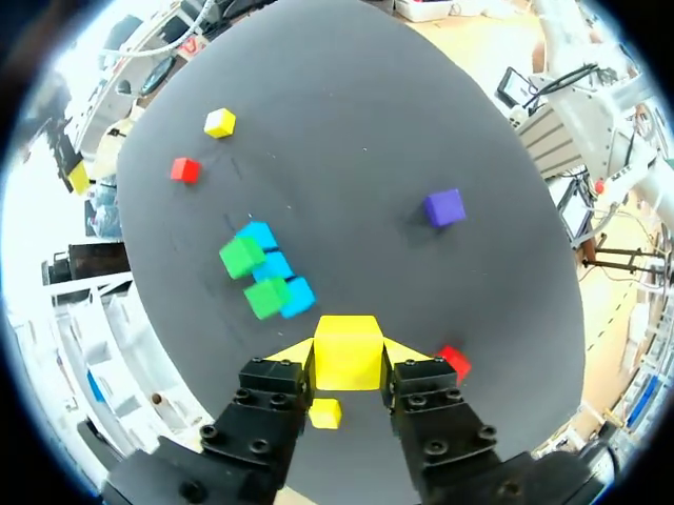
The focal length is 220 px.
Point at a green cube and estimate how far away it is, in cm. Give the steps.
Location: (268, 295)
Opposite edges: (262, 282), (277, 311)
Span in the image = sqrt((277 - 262)**2 + (311 - 282)**2) = 33 px
Actual span ~ 2.9 cm
Distance = focal length * actual span / span in the image = 220 * 2.9 / 33 = 19.3 cm
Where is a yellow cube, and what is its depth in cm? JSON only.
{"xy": [323, 410], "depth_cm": 22.7}
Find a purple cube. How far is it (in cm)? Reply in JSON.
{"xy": [443, 205], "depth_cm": 18.7}
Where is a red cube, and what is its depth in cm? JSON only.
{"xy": [185, 168], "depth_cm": 23.0}
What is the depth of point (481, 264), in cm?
21.3
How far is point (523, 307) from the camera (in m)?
0.206
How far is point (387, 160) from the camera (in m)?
0.220
